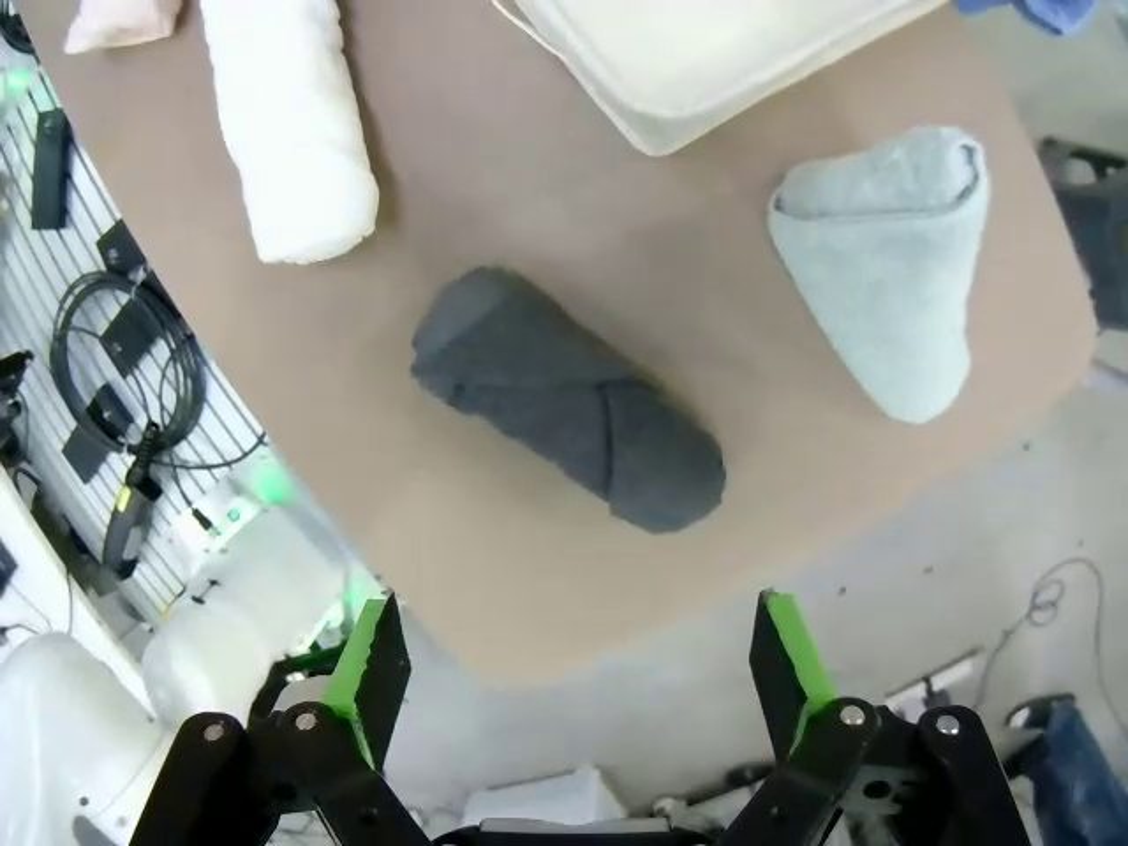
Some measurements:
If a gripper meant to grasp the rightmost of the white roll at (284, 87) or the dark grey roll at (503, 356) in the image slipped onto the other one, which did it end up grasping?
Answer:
the white roll
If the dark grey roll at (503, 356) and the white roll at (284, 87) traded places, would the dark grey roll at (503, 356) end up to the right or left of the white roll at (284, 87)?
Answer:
left
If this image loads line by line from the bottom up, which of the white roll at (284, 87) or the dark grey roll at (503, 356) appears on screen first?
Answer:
the dark grey roll
